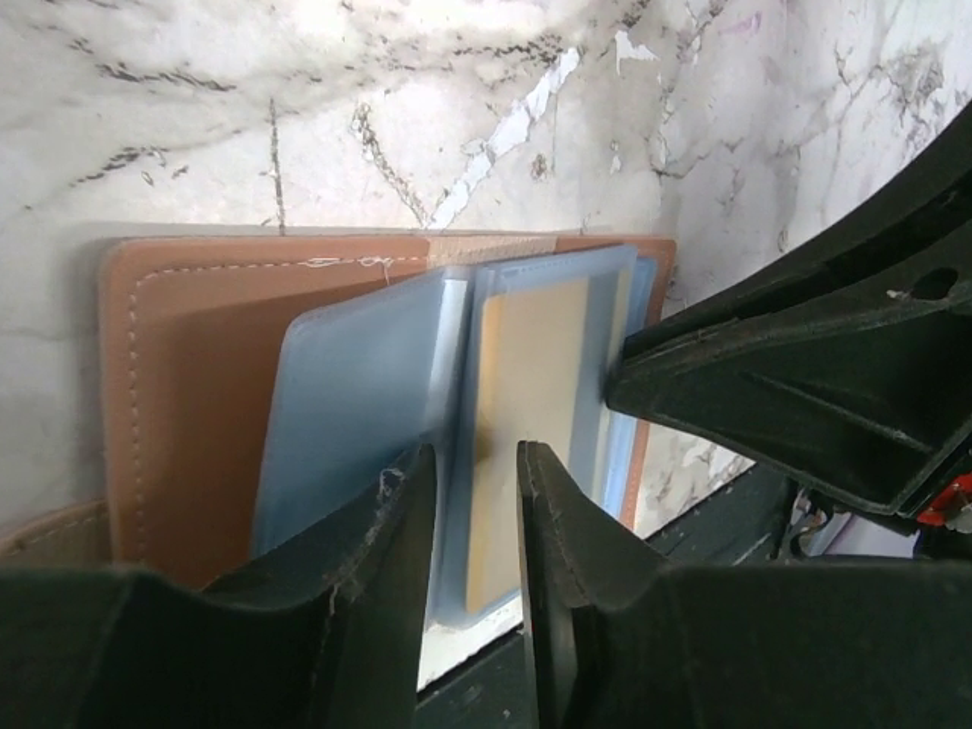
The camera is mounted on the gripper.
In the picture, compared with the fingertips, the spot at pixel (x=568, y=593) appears lower.
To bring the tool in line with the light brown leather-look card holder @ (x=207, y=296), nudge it left.
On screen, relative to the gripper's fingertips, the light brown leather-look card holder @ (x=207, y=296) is higher.
